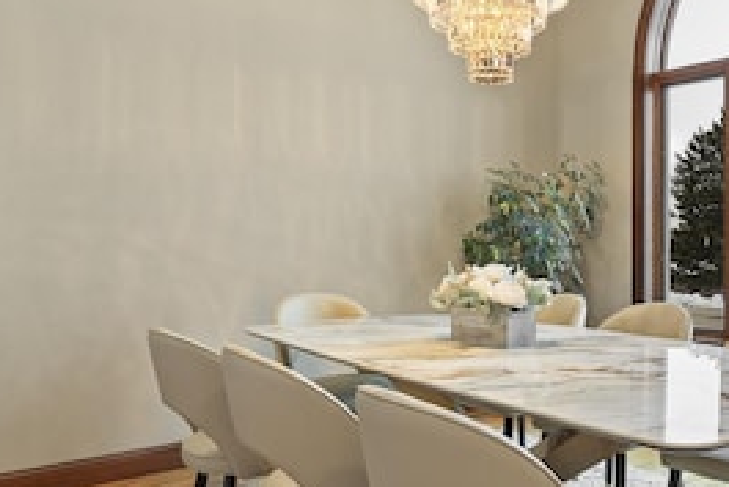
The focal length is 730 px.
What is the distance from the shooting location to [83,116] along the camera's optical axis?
3756 mm

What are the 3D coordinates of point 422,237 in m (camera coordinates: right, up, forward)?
(0.39, 0.03, 4.60)

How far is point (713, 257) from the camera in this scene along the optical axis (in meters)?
4.06

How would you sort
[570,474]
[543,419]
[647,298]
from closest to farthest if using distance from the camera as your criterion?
[543,419]
[570,474]
[647,298]

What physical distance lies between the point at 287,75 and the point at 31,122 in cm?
121

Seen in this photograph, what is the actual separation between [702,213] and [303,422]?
3.29m

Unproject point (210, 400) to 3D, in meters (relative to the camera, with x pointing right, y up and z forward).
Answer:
(-0.41, -0.45, 2.27)

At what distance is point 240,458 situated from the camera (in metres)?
2.27

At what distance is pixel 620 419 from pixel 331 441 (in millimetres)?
681

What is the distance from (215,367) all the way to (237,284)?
1.86m

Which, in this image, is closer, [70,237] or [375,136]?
[70,237]

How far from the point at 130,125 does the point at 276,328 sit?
56.1 inches

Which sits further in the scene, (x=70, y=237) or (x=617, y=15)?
(x=617, y=15)

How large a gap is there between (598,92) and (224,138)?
94.9 inches

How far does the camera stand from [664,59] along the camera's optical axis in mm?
4398

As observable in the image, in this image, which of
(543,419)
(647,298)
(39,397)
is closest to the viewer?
(543,419)

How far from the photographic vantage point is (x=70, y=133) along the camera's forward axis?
12.2ft

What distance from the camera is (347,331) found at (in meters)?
2.94

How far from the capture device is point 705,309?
161 inches

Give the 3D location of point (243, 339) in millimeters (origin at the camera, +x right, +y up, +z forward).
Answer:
(-592, -521, 4182)

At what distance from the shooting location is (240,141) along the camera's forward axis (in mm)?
4089

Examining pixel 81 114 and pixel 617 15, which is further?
pixel 617 15

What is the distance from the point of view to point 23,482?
3607 millimetres
